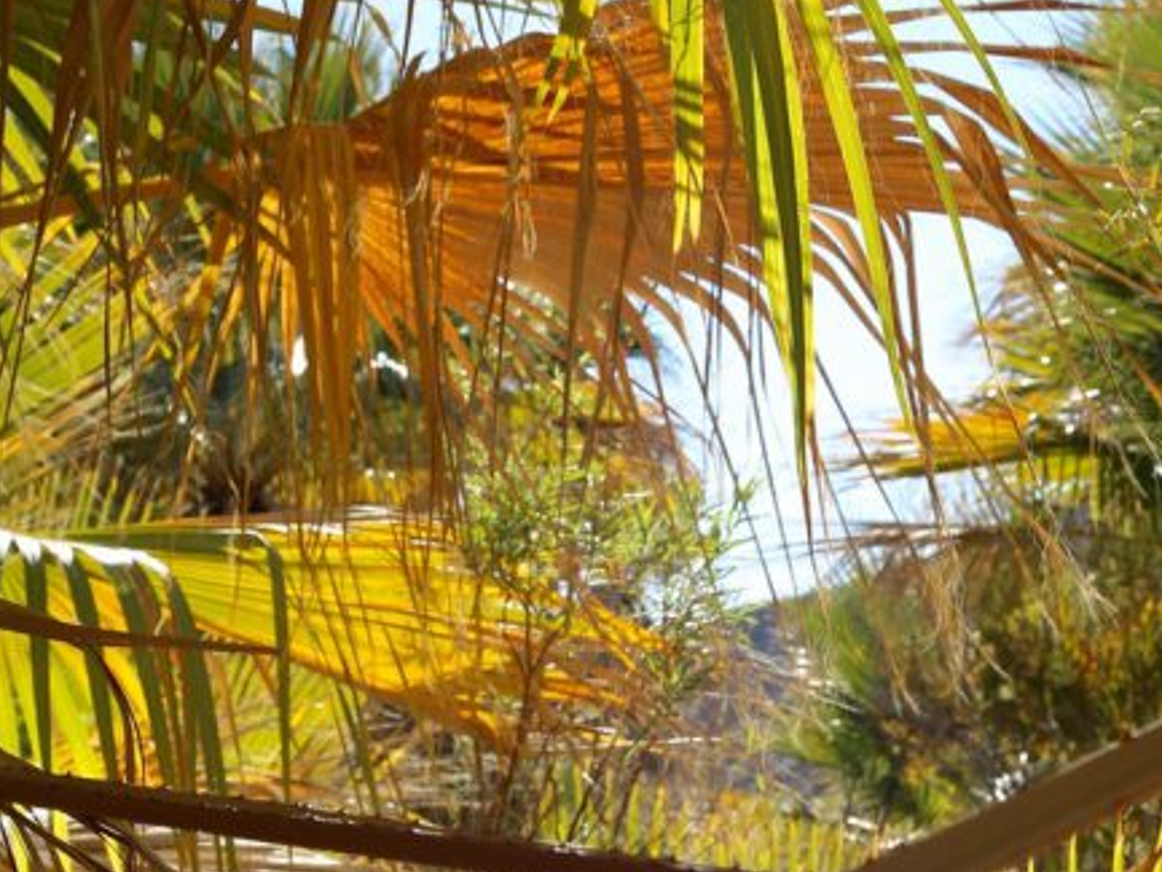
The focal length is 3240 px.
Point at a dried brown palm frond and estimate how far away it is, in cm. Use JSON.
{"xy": [623, 175], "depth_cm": 488.4}
